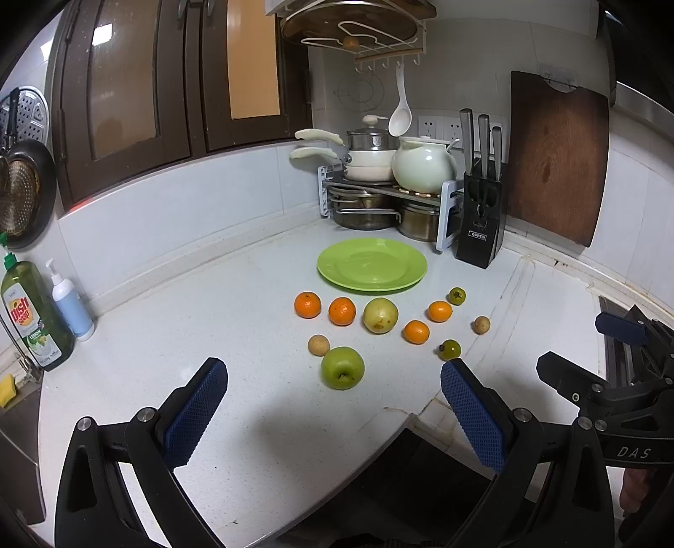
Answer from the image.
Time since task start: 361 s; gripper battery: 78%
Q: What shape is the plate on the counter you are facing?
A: Round.
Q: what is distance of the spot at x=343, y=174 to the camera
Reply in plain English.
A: The camera depth at the spot at x=343, y=174 is 73.4 centimeters.
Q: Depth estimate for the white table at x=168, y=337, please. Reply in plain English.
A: The camera is separated from the white table at x=168, y=337 by 37.4 centimeters.
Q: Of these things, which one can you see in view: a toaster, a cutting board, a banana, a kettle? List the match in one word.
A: Board
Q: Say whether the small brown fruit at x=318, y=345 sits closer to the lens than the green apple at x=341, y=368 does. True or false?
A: false
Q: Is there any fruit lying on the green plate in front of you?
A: No, it's empty.
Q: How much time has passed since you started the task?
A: 361 seconds have passed since the task started.
